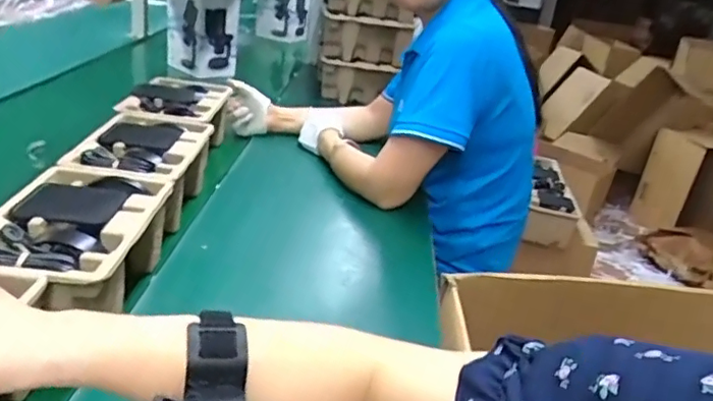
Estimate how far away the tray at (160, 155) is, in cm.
87.3
